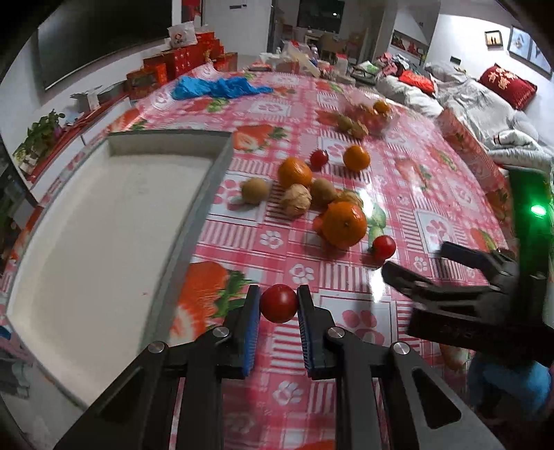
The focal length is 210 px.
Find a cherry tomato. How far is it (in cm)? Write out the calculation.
Location: (278, 303)
Edge pixels: (265, 290), (293, 317)
Apparent size = sqrt((293 - 265)**2 + (317 - 290)**2) = 39 px
True size ~ 2.2 cm
Depth = focal length * true size / apparent size = 210 * 2.2 / 39 = 11.8 cm
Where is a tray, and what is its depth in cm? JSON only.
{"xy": [194, 222], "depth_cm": 15.9}
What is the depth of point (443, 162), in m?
0.340
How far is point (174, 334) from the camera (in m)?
0.132
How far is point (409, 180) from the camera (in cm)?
27.0
